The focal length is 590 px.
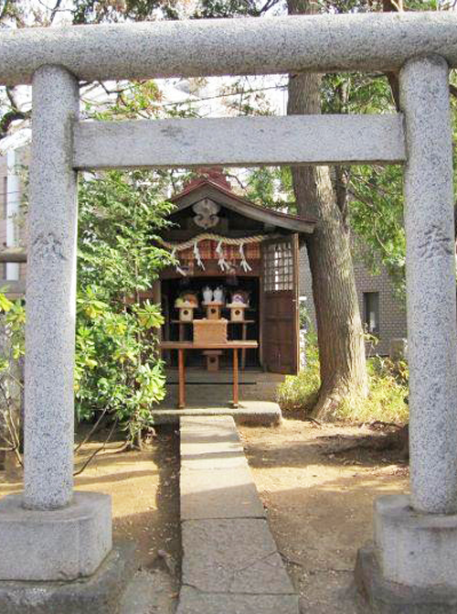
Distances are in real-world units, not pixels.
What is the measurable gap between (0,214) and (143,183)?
17196mm

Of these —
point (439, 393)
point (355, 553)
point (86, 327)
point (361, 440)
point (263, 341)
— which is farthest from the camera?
point (263, 341)

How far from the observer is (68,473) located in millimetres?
3791

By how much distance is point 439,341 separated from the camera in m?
3.67

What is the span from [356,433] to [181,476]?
3474mm

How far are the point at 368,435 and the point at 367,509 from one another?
274 centimetres

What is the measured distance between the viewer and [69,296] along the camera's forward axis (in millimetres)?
3844

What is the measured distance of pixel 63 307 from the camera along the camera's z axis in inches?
149

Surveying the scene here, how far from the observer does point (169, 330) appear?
10.8 metres

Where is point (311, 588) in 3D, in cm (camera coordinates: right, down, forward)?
(57, 193, 408)

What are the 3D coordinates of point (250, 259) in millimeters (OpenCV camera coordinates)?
(369, -783, 9773)

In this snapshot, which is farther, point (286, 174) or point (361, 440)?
point (286, 174)

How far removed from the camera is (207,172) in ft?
36.3

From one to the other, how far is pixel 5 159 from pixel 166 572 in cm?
2148

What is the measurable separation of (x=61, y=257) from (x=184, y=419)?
16.5 feet

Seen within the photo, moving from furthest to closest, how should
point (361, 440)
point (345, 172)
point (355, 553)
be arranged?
point (345, 172)
point (361, 440)
point (355, 553)

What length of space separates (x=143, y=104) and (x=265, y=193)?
7622mm

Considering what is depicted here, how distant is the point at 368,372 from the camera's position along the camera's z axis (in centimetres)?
1120

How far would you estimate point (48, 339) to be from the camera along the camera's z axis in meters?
3.76

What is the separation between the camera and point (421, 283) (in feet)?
12.2

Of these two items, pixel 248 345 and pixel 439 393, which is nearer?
pixel 439 393

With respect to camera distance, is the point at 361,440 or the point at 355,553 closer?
the point at 355,553

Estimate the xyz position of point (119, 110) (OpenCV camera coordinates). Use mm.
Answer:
(-1472, -2648, 7996)
